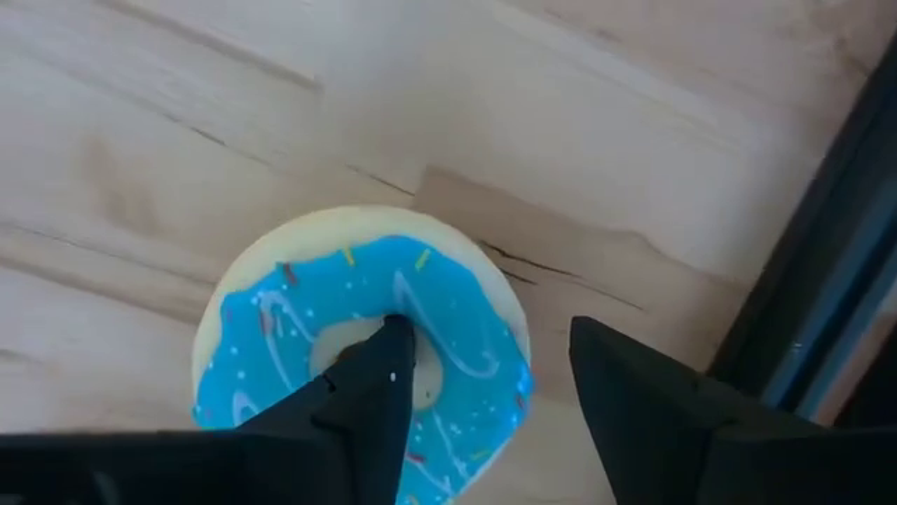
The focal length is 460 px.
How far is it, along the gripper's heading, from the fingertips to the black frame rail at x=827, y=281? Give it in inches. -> 0.7 inches.
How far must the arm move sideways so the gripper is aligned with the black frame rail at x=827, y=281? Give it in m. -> Right: 0.092 meters.
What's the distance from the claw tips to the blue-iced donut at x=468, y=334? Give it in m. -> 0.010 meters.
